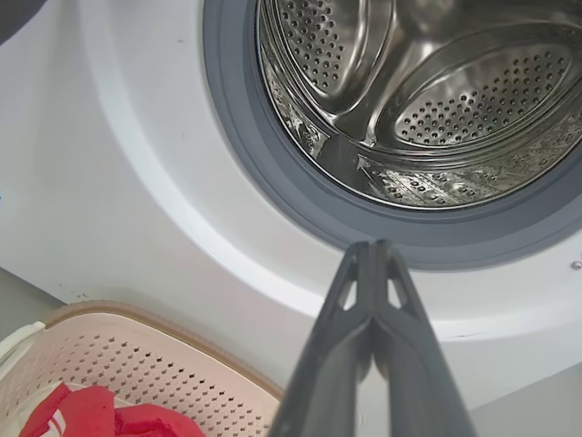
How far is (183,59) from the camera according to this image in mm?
342

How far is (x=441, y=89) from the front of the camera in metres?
0.672

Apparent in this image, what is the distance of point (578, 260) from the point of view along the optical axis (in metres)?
0.337

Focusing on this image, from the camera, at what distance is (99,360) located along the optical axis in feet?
1.587

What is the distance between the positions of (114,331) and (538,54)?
0.674 meters

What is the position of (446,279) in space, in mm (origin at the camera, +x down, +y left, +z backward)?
(59, -148, -392)

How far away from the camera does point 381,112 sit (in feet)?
2.348

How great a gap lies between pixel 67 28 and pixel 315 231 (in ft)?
0.788

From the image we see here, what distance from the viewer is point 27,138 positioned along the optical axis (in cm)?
40.8

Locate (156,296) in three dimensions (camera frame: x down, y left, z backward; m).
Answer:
(0.084, 0.142, -0.489)

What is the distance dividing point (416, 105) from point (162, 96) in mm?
463

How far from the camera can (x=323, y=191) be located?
42.6 centimetres

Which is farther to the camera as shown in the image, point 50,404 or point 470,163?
point 470,163

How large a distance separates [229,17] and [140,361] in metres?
0.356

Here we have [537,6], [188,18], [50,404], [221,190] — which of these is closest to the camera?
[188,18]

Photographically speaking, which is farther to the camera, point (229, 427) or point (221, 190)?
point (229, 427)

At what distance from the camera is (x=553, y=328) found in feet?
1.180

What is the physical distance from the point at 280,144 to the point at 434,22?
0.372 m

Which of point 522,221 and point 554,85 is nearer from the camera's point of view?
point 522,221

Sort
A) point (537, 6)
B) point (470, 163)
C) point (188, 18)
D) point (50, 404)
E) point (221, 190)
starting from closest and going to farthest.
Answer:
point (188, 18), point (221, 190), point (50, 404), point (537, 6), point (470, 163)

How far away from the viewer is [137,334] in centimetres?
46.1

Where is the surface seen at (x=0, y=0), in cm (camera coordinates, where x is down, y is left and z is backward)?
(-11.9, 15.7, -26.3)

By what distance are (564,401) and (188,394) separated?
3.434 feet
